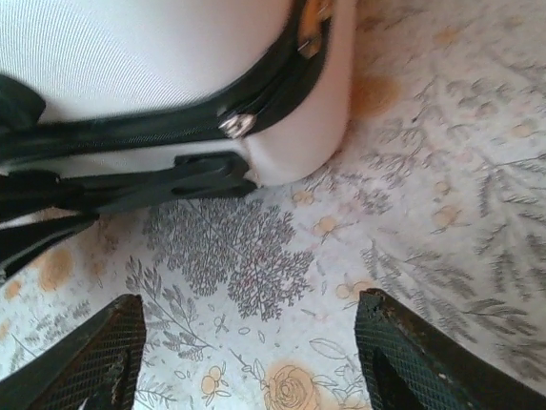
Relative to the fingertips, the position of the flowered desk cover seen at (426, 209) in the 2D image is higher.
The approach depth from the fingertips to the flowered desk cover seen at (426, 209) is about 4.5 in.
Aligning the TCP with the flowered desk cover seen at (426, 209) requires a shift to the right.
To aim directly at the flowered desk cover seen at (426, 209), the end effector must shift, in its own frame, down.
